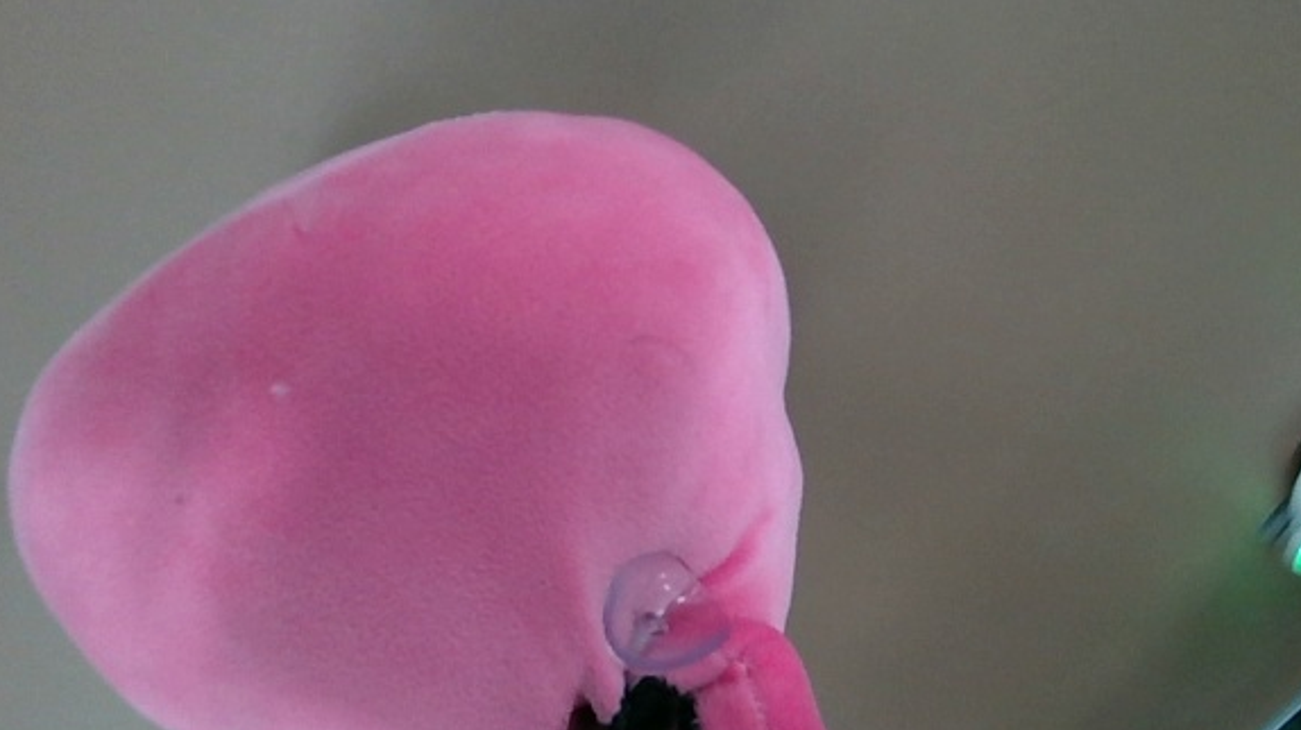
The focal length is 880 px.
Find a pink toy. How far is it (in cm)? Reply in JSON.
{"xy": [341, 477], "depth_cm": 13.7}
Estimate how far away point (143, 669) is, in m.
0.137
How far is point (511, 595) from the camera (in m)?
0.136
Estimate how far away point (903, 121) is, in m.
0.422
